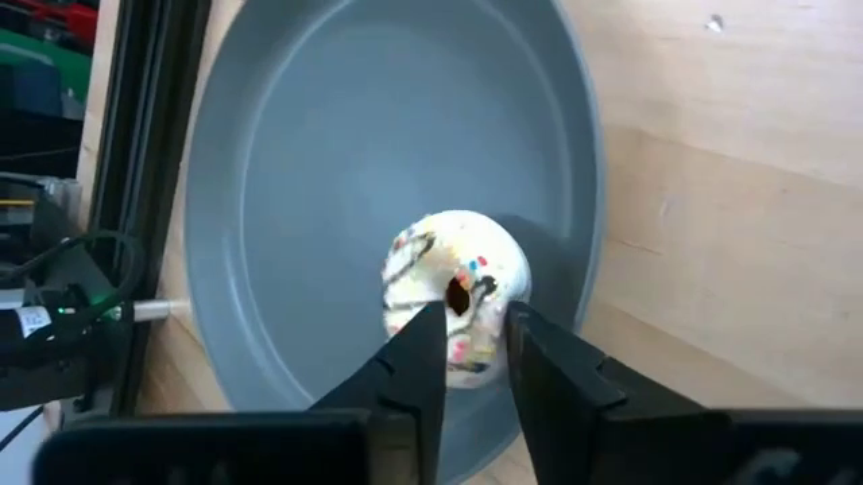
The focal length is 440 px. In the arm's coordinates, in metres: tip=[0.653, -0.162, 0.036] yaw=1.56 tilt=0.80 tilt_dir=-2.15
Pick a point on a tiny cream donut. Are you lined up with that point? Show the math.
Tiny cream donut: pixel (453, 291)
Where the gripper would land if lowered vertically: (484, 320)
Offset right in the picture ≈ -0.007 m
Offset up in the picture ≈ 0.007 m
Picture right, in the arm's axes = (cos(yaw), sin(yaw)) = (cos(1.56), sin(1.56)) = (0.011, 1.000)
Picture up, in the arm's axes = (-sin(yaw), cos(yaw)) = (-1.000, 0.011)
Move = offset right × picture right + offset up × picture up = -0.007 × (0.011, 1.000) + 0.007 × (-1.000, 0.011) = (-0.007, -0.007) m
Goal = tip + move = (0.653, -0.162) + (-0.007, -0.007) = (0.646, -0.169) m
Length of the move = √((-0.007)² + (-0.007)²) = 0.010 m
Lined up (within 0.02 m)? 0.010 < 0.02, so yes
